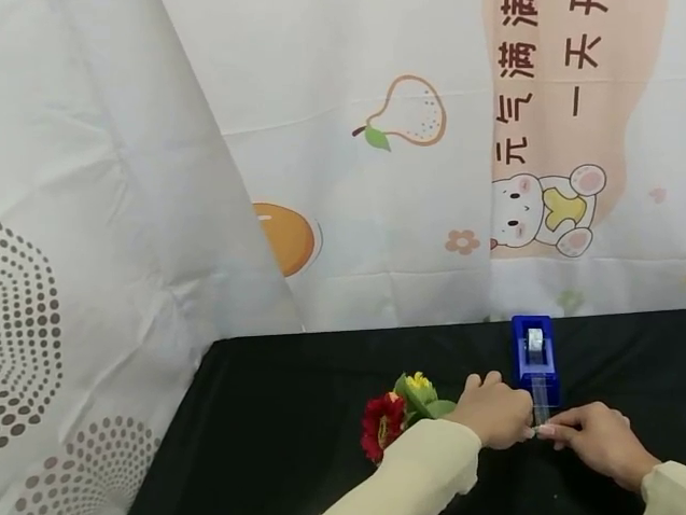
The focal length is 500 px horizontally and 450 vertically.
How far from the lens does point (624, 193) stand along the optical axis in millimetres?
643

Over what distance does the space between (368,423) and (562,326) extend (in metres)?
0.430

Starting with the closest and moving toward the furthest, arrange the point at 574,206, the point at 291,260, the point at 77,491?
the point at 77,491, the point at 574,206, the point at 291,260

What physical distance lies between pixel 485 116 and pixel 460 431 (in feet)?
1.379

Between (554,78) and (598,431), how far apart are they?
46.3cm

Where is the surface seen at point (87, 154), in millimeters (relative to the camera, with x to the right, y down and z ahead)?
(-290, -131, 668)

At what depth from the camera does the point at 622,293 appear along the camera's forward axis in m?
0.747

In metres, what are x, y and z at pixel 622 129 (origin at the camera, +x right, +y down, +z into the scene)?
(0.353, -0.184, 0.599)

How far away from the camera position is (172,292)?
82.5 cm

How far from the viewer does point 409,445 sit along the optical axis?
1.449 feet

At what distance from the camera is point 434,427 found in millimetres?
449

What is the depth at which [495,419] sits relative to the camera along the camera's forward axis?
0.466m

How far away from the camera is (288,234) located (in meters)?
0.741

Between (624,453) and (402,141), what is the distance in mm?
485

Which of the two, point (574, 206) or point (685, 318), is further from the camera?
point (685, 318)

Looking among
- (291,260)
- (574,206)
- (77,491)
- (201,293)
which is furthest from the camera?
(201,293)

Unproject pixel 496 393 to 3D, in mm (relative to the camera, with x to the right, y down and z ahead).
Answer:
(166, 167, 523)

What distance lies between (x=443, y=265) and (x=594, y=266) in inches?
9.41

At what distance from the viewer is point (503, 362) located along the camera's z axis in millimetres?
767

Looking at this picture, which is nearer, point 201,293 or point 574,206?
point 574,206

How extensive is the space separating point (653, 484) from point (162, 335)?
2.069 feet

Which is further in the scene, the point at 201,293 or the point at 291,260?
the point at 201,293

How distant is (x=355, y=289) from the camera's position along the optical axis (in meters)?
0.832
